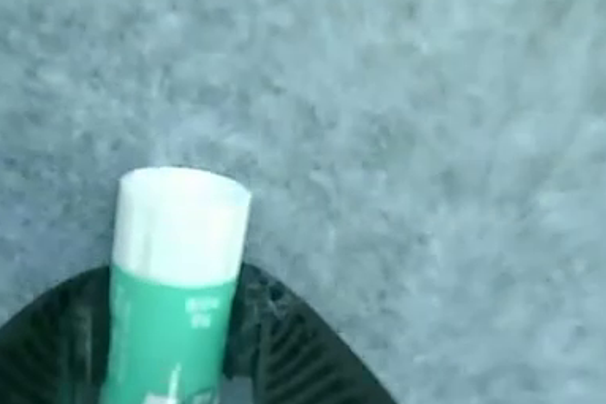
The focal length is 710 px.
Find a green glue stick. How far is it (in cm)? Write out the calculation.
Location: (171, 368)
Edges: (110, 348), (222, 361)
Size in pixels = sqrt((222 - 110)^2 + (361 - 348)^2) = 113 px
Physical size ≈ 1.7 cm
Depth = focal length * physical size / size in pixels = 710 * 1.7 / 113 = 10.7 cm
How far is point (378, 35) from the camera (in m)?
0.11
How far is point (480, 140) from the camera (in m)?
0.11
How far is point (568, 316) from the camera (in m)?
0.12
